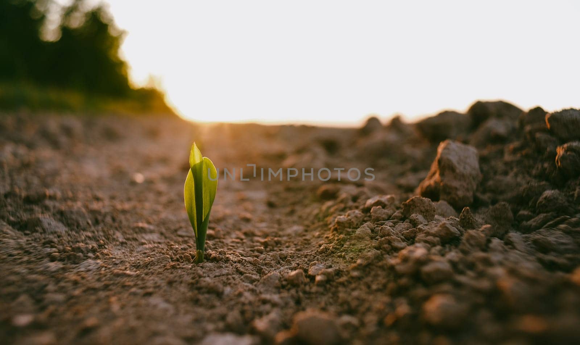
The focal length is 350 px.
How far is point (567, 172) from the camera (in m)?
0.20
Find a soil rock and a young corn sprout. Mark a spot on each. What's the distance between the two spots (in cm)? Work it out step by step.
Soil rock: pixel (453, 174), depth ≈ 23.8 cm
Young corn sprout: pixel (199, 196), depth ≈ 19.1 cm
Difference in the image plane ≈ 16.1 cm
Depth difference = 23.8 − 19.1 = 4.7 cm
Distance = √(difference in the image plane² + depth difference²) = √(16.1² + 4.7²) = 16.8 cm
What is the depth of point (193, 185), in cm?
19.2
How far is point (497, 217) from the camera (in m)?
0.20
